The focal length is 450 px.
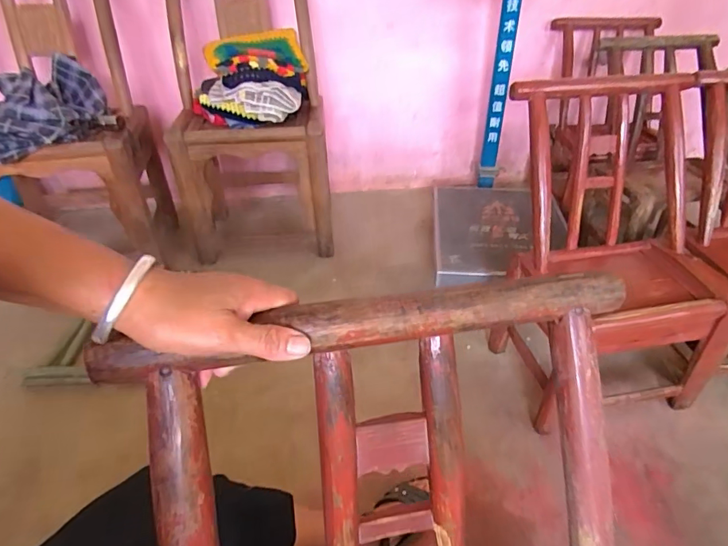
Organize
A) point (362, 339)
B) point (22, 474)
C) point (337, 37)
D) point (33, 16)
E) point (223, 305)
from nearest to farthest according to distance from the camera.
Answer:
point (223, 305) → point (362, 339) → point (22, 474) → point (33, 16) → point (337, 37)

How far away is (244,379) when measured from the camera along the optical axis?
1183mm

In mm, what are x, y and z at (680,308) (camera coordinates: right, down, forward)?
(607, 68, 833)

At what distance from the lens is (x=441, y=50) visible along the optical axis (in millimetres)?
1673

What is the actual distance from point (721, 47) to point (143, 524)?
2235mm

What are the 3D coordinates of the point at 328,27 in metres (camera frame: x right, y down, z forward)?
(-0.124, -0.888, 1.619)

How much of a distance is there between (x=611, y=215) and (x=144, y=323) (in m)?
1.02

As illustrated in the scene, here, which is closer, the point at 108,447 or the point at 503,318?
the point at 503,318

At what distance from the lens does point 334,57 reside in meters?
1.70

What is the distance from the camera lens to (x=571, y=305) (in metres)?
0.37

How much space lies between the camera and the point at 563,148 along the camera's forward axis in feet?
5.29

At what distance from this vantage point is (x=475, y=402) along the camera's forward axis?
107.0cm

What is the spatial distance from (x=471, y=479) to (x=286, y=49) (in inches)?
47.84

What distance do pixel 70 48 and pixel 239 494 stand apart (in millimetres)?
1331

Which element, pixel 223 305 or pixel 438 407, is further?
pixel 438 407

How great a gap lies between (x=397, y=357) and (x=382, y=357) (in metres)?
0.04

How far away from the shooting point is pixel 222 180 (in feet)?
5.78

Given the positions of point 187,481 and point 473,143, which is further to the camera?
point 473,143

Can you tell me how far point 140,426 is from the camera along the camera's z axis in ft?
3.24

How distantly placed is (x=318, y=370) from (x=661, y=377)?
3.397ft

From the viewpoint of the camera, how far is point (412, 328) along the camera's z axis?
35.0 cm

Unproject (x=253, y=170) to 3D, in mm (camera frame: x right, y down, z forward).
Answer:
(-406, -387, 1711)

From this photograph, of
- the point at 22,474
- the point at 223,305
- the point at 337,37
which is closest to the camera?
the point at 223,305
